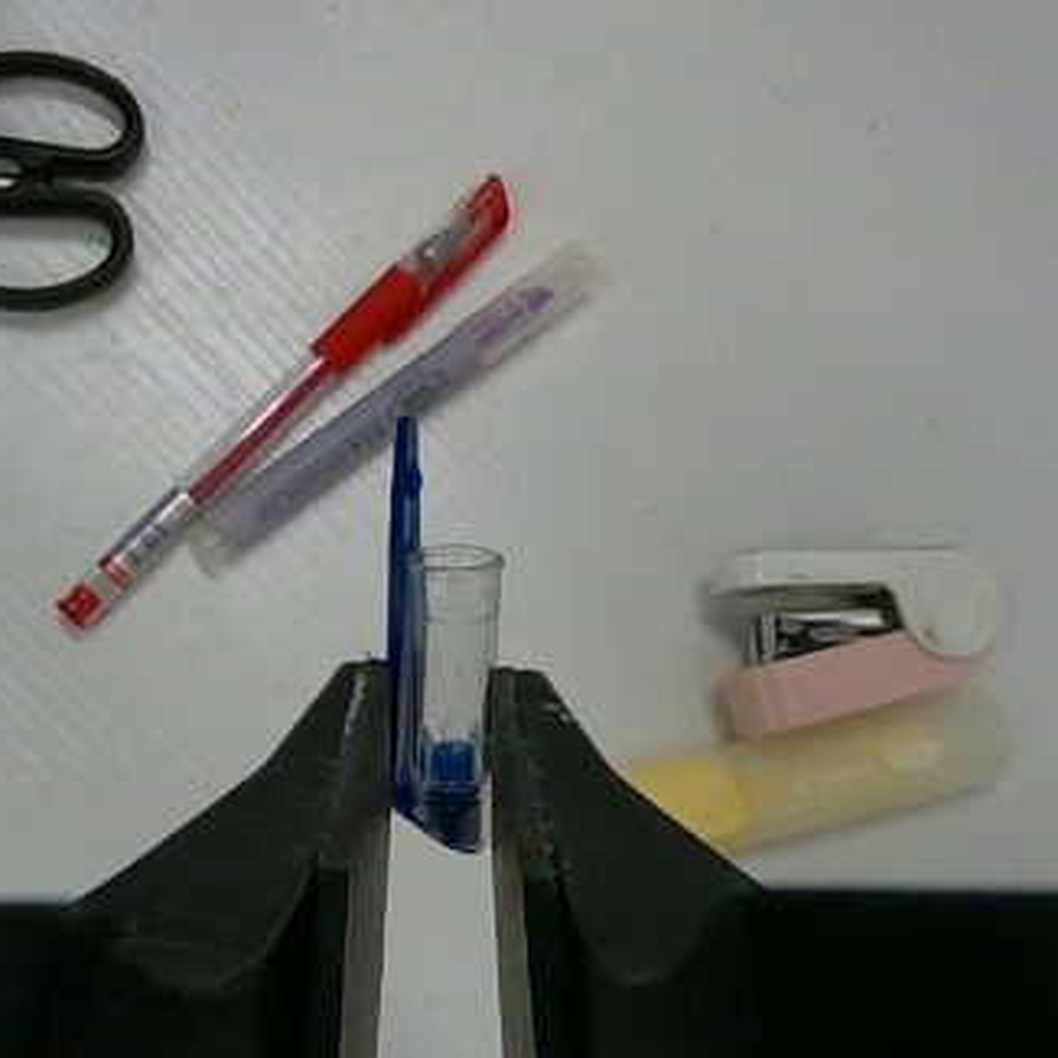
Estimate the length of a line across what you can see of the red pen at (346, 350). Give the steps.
Actual size ≈ 14.8 cm
Edges: (70, 627), (505, 192)
Apparent size = √((505 - 70)² + (627 - 192)²) = 615 px
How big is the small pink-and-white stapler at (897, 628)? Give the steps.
Actual size ≈ 5.9 cm
Edges: (747, 646), (999, 616)
Apparent size = √((999 - 747)² + (646 - 616)²) = 254 px
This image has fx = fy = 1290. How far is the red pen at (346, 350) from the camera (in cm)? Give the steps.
Distance from the camera = focal length × actual size / apparent size = 1290 × 14.8 / 615 = 31.0 cm
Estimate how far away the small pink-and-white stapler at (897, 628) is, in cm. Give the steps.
Distance from the camera = focal length × actual size / apparent size = 1290 × 5.9 / 254 = 30.0 cm
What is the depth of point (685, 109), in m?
0.34
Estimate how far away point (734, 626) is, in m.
0.31
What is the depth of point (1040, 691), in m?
0.32
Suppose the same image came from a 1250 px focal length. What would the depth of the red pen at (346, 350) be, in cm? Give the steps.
Distance from the camera = focal length × actual size / apparent size = 1250 × 14.8 / 615 = 30.1 cm
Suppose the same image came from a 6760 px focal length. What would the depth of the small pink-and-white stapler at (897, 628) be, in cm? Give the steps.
Distance from the camera = focal length × actual size / apparent size = 6760 × 5.9 / 254 = 157.0 cm
